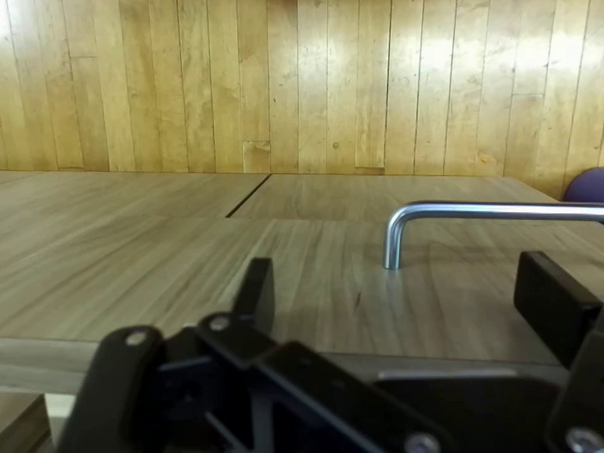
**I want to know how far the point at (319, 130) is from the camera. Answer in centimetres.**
roughly 91 cm

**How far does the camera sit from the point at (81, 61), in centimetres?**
roughly 93 cm

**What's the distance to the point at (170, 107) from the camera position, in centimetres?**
roughly 93 cm

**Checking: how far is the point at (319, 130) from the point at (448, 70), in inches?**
roughly 10 in

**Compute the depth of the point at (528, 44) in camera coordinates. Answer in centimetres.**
roughly 83 cm

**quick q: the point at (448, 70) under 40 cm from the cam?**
no

